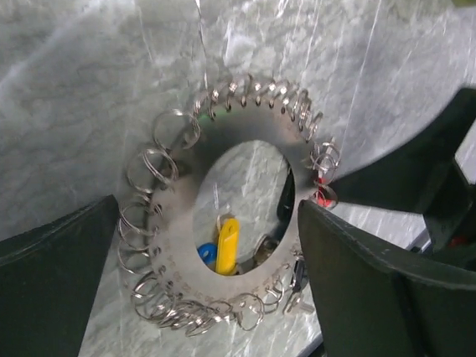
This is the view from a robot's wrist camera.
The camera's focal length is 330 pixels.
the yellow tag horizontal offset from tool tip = right 0.013 meters
